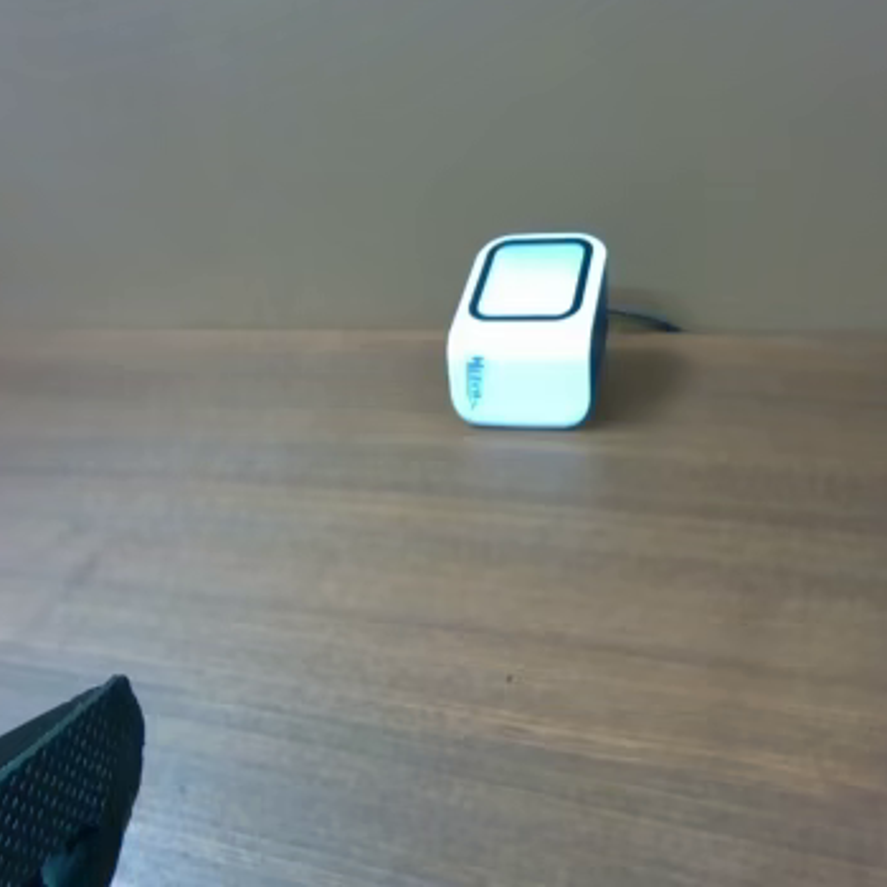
[request] How far does the arm still need to advance before the fingertips are even with the scanner at pixel (533, 330)? Use centimeters.
[reply] 41.1 cm
[request] How much do the fingers need to go left or right to get in line with the scanner at pixel (533, 330)? Use centimeters.
[reply] 0.5 cm to the left
